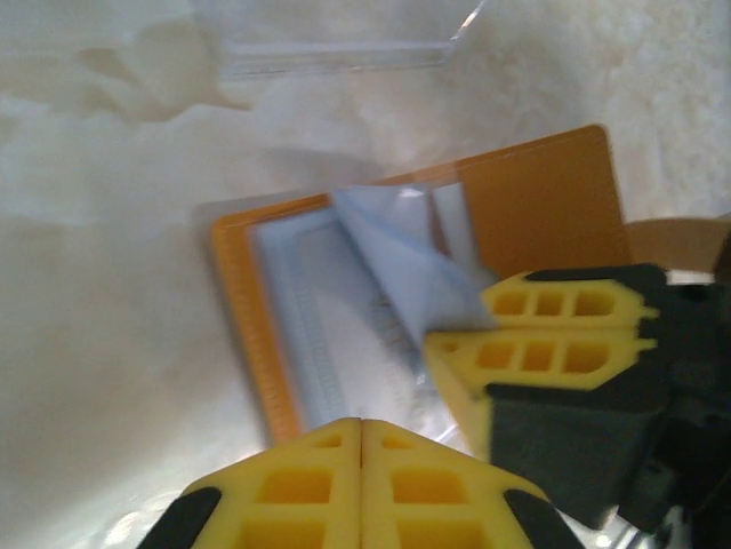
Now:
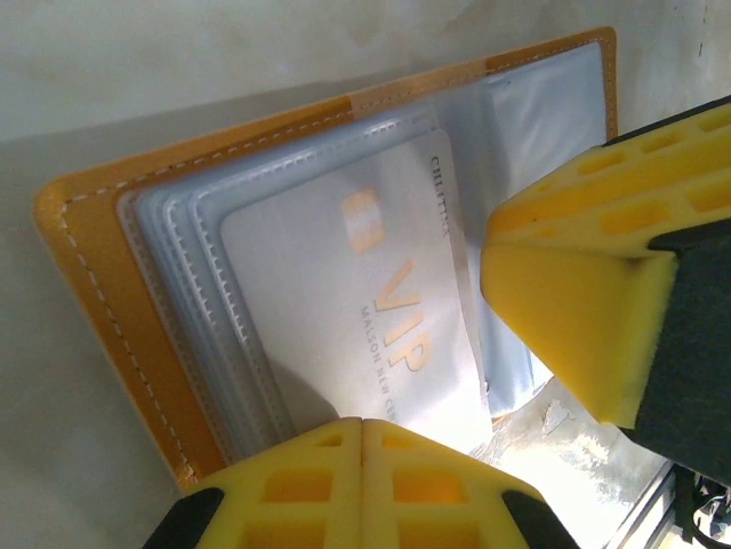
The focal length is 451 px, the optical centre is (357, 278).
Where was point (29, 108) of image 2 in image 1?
[229, 205]
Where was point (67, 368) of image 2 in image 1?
[230, 340]
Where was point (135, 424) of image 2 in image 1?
[258, 380]
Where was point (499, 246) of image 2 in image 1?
moved
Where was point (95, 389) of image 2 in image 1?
[241, 354]
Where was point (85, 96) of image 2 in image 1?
[252, 199]
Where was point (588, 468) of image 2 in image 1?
hidden
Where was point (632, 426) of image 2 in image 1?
moved
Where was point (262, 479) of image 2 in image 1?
on the gripper
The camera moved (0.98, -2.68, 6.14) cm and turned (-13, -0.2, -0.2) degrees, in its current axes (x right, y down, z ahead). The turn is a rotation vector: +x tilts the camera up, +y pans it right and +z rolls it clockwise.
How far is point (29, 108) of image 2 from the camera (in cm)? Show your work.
Same point in image 1: (229, 205)
Lens distortion: small
With the camera's turn undone = (229, 205) rotated by (13, 0.2, 0.2) degrees = (223, 94)
Shift in x = 223 - 29 = 194 px
Pixels from centre = 223 - 357 = -134 px
Depth = (focal length * move right - pixels from centre * move ahead) / shift = (451 * 0.98 - (-134) * 6.14) / 194 = (441.98 - (-822.76)) / 194 = 1264.74 / 194 = 6.5 cm
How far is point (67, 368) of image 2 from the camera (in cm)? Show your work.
Same point in image 1: (230, 340)
Lens distortion: small
With the camera's turn undone = (230, 340) rotated by (13, 0.2, 0.2) degrees = (232, 237)
Shift in x = 232 - 67 = 165 px
Pixels from centre = 232 - 357 = -125 px
Depth = (focal length * move right - pixels from centre * move ahead) / shift = (451 * 0.98 - (-125) * 6.14) / 165 = (441.98 - (-767.5)) / 165 = 1209.48 / 165 = 7.3 cm
